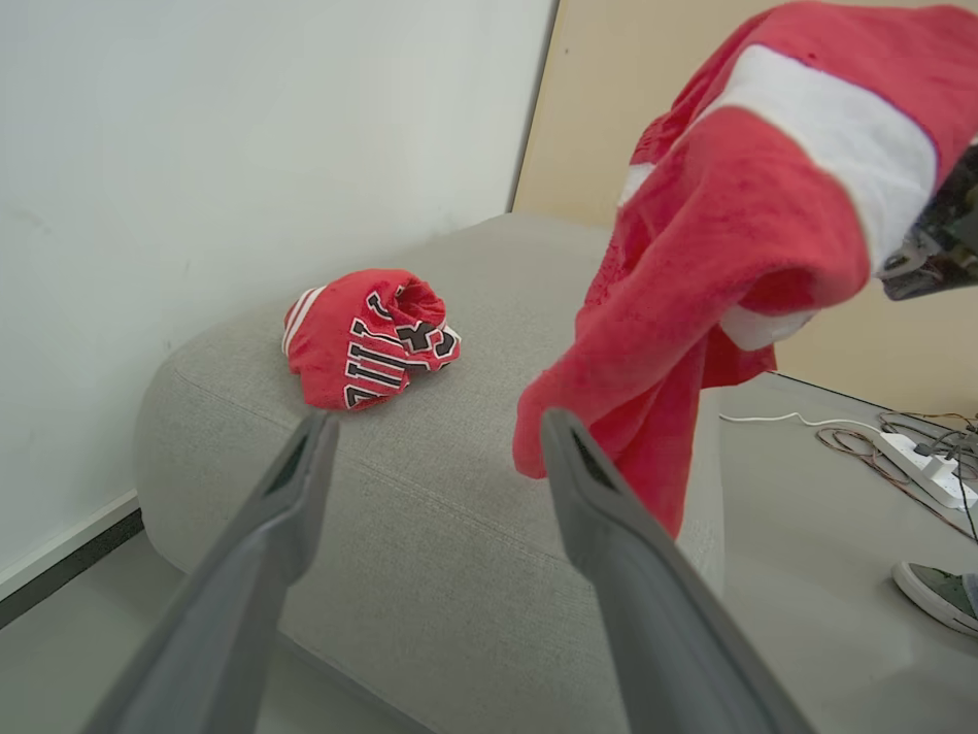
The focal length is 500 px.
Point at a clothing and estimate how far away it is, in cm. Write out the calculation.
Pixel: (368, 335)
Endpoints: (290, 369), (444, 302)
Size in pixels = sqrt((444 - 290)^2 + (369 - 302)^2) = 168 px
Actual size ≈ 14.8 cm
Distance = focal length * actual size / size in pixels = 500 * 14.8 / 168 = 44.0 cm
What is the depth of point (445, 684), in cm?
40.3
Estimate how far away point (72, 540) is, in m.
0.59
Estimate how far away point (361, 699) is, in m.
0.55
